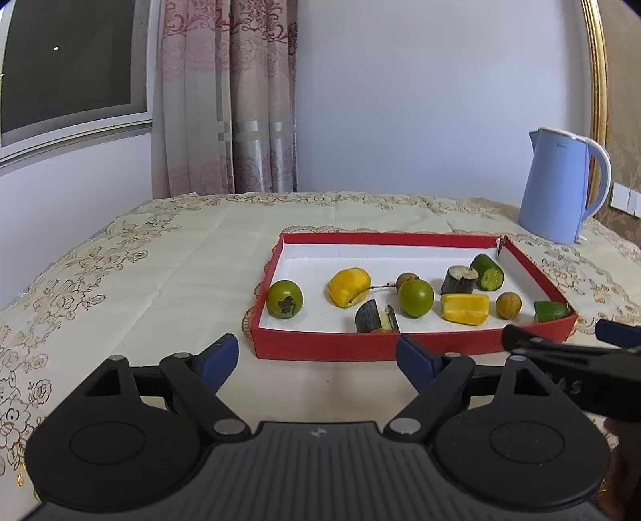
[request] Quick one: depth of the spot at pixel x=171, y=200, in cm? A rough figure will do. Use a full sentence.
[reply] The depth of the spot at pixel x=171, y=200 is 65 centimetres.
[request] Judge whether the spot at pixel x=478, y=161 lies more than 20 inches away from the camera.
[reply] Yes
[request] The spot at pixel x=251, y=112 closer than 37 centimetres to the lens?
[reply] No
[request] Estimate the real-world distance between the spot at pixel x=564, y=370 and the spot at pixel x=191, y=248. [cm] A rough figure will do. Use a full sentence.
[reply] The distance from the spot at pixel x=564, y=370 to the spot at pixel x=191, y=248 is 45 centimetres.
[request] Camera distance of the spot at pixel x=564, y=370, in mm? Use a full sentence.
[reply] The spot at pixel x=564, y=370 has a depth from the camera of 104 millimetres.
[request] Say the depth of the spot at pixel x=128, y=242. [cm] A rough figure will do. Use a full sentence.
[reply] The camera sees the spot at pixel x=128, y=242 at a depth of 45 centimetres.
